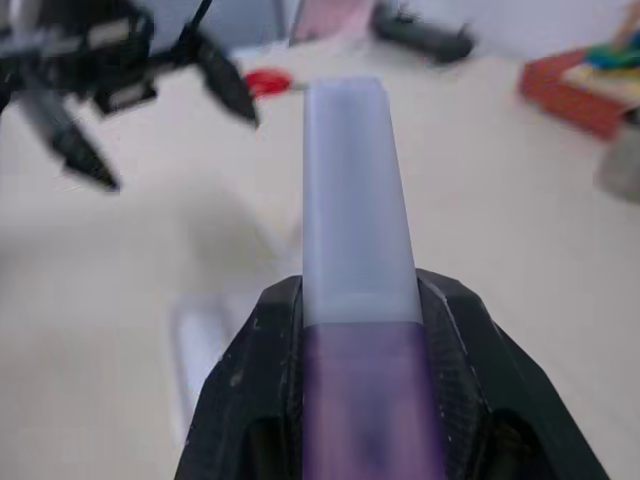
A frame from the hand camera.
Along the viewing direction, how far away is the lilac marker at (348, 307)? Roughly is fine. Approx. 8 centimetres
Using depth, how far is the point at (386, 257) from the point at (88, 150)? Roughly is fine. Approx. 17 centimetres
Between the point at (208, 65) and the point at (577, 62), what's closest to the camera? The point at (208, 65)
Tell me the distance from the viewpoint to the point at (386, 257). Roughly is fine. Approx. 9 centimetres
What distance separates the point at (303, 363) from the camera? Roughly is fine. Approx. 8 centimetres
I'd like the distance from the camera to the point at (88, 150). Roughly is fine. Approx. 20 centimetres
